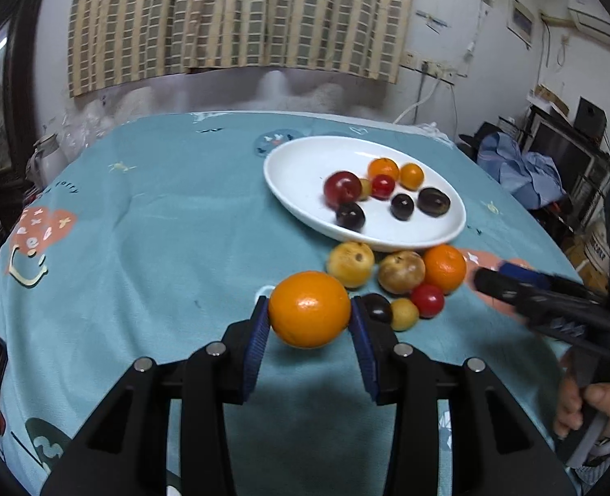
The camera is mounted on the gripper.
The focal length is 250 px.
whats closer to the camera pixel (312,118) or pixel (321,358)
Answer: pixel (321,358)
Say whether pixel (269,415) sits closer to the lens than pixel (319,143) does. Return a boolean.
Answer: True
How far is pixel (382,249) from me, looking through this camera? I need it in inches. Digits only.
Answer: 8.3
